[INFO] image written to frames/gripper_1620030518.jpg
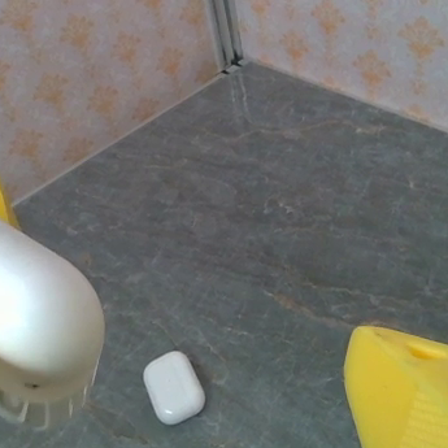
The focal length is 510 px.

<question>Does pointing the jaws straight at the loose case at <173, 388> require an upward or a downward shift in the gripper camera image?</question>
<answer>down</answer>
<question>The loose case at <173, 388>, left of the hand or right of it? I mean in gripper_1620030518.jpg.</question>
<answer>right</answer>
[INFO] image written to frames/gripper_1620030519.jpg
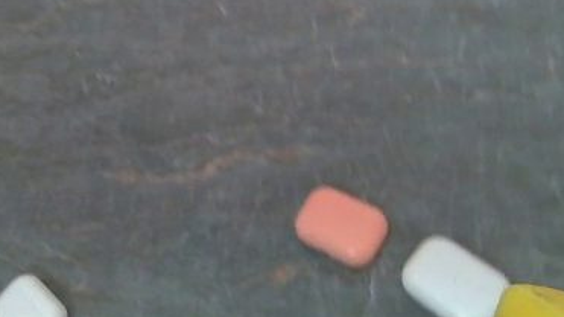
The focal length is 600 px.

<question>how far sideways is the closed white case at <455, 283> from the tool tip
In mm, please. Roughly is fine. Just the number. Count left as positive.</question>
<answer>-158</answer>
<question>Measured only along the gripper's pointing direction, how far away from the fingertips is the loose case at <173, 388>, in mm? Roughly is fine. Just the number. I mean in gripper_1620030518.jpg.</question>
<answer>235</answer>
